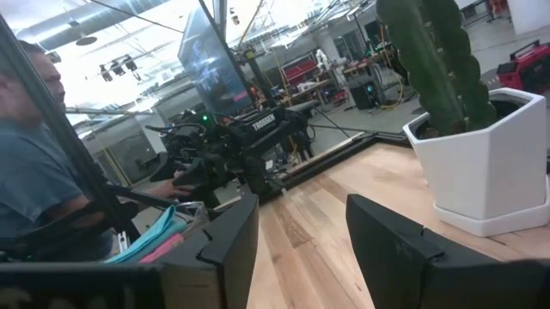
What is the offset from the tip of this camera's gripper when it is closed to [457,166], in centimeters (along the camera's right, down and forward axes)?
(19.5, -0.6, 20.4)

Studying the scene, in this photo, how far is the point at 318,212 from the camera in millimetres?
579

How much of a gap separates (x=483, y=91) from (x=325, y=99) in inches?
186.45

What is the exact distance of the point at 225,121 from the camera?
28.69 inches

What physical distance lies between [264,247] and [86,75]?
456.1 cm

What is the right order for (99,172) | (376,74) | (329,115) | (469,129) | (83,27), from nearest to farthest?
(469,129) < (99,172) < (83,27) < (376,74) < (329,115)

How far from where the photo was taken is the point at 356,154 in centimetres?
79.2

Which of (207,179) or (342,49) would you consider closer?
(207,179)

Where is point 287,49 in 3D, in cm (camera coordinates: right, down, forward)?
(19.8, -181.9, 475.9)

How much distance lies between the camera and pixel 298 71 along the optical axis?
4809mm

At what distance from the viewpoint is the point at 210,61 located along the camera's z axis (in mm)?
1485

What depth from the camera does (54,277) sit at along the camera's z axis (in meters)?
0.035

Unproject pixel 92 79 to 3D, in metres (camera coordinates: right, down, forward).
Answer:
(-2.657, -1.107, 4.003)

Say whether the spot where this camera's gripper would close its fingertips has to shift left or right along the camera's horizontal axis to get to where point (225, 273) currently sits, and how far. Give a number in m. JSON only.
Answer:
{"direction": "left", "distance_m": 0.022}

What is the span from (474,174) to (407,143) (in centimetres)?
39.7

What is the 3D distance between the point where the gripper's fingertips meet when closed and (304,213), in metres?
0.512

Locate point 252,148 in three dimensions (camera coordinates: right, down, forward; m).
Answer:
(-0.063, -0.018, 0.743)

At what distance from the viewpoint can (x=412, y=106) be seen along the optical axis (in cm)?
381.8

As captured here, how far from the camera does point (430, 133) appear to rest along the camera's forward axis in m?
0.364

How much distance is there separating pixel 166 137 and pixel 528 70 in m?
2.766

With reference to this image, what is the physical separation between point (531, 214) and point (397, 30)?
0.254 meters

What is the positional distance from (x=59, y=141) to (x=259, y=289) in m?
0.585

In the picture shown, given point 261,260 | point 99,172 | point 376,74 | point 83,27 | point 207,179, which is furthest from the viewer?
point 376,74

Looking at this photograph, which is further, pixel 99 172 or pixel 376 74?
pixel 376 74

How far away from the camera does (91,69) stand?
13.080 ft

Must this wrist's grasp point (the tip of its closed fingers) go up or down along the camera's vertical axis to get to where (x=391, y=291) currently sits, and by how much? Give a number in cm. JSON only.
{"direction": "down", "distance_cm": 1.8}

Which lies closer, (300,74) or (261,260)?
(261,260)
